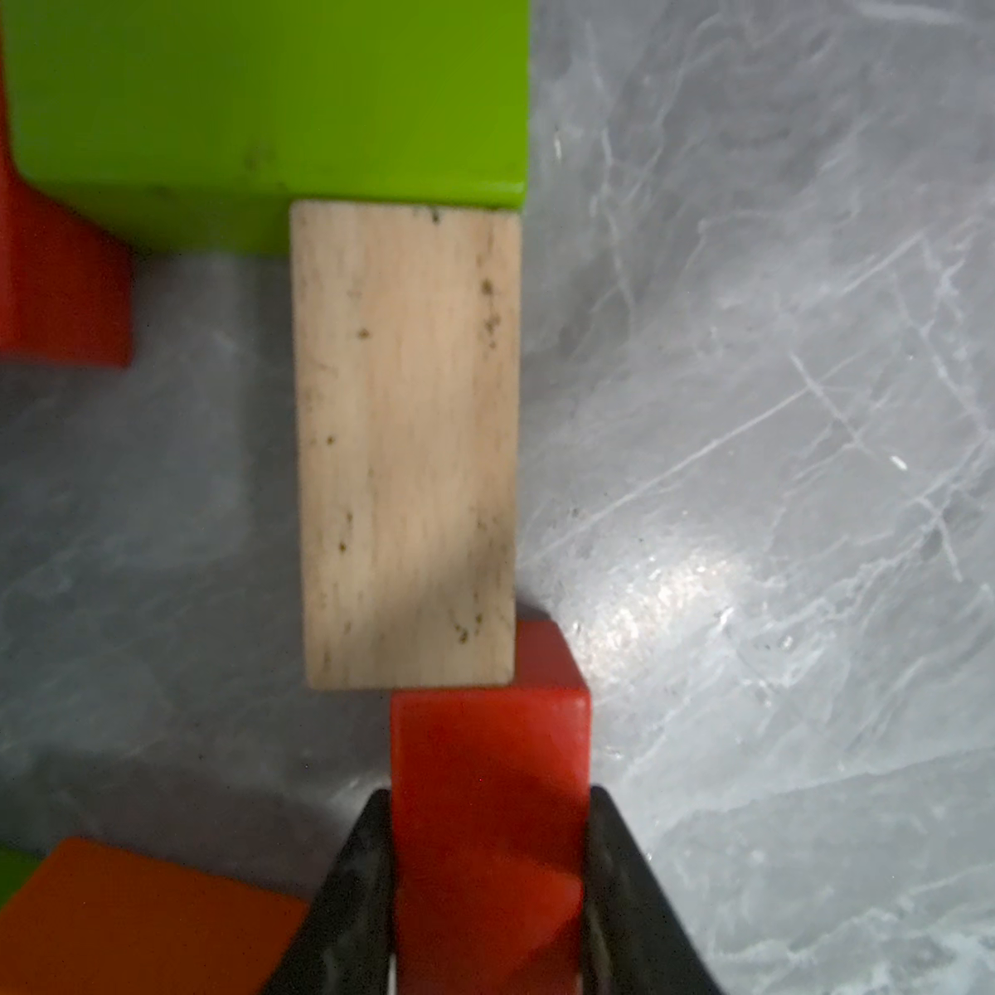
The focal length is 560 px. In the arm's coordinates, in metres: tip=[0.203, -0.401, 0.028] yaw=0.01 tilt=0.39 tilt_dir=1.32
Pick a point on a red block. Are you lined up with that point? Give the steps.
Red block: pixel (491, 740)
Spot straight below the gripper: (506, 814)
Error right in the picture: about -0.004 m
Error up in the picture: about 0.020 m
Picture right, in the arm's axes = (cos(yaw), sin(yaw)) = (cos(0.01), sin(0.01)) = (1.000, 0.010)
Picture up, in the arm's axes = (-sin(yaw), cos(yaw)) = (-0.010, 1.000)
Move = error right * picture right + error up * picture up = -0.004 * (1.000, 0.010) + 0.020 * (-0.010, 1.000) = (-0.004, 0.020) m
New position = tip + move = (0.203, -0.401) + (-0.004, 0.020) = (0.199, -0.381) m
Length of the move = sqrt((-0.004)^2 + 0.020^2) = 0.02040 m
Lined up (within 0.02 m)? 0.02040 >= 0.02, so no
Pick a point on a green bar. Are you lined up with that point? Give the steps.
Green bar: pixel (268, 103)
Spot straight below the gripper: (506, 814)
Error right in the picture: about -0.030 m
Error up in the picture: about 0.097 m
Picture right, in the arm's axes = (cos(yaw), sin(yaw)) = (cos(0.01), sin(0.01)) = (1.000, 0.010)
Picture up, in the arm's axes = (-sin(yaw), cos(yaw)) = (-0.010, 1.000)
Move = error right * picture right + error up * picture up = -0.030 * (1.000, 0.010) + 0.097 * (-0.010, 1.000) = (-0.031, 0.097) m
New position = tip + move = (0.203, -0.401) + (-0.031, 0.097) = (0.172, -0.304) m
Length of the move = sqrt((-0.031)^2 + 0.097^2) = 0.102 m
Lined up (within 0.02 m)? 0.102 >= 0.02, so no
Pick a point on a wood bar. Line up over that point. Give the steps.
Wood bar: pixel (409, 448)
Spot straight below the gripper: (506, 814)
Error right in the picture: about -0.014 m
Error up in the picture: about 0.059 m
Picture right, in the arm's axes = (cos(yaw), sin(yaw)) = (cos(0.01), sin(0.01)) = (1.000, 0.010)
Picture up, in the arm's axes = (-sin(yaw), cos(yaw)) = (-0.010, 1.000)
Move = error right * picture right + error up * picture up = -0.014 * (1.000, 0.010) + 0.059 * (-0.010, 1.000) = (-0.015, 0.059) m
New position = tip + move = (0.203, -0.401) + (-0.015, 0.059) = (0.188, -0.342) m
Length of the move = sqrt((-0.015)^2 + 0.059^2) = 0.061 m
Lined up before moving (within 0.02 m)? 0.061 >= 0.02, so no
